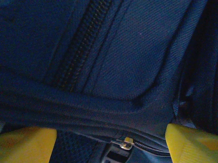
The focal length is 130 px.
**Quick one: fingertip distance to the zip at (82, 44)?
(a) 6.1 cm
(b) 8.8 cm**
a

